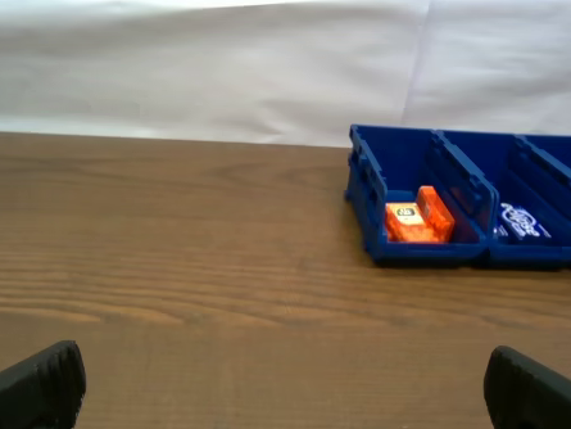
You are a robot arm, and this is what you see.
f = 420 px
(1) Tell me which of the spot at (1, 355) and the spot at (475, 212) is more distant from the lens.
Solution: The spot at (475, 212)
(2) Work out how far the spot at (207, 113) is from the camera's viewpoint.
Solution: 572 mm
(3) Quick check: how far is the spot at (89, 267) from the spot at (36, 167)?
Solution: 221 mm
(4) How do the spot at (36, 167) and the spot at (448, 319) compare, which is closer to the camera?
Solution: The spot at (448, 319)
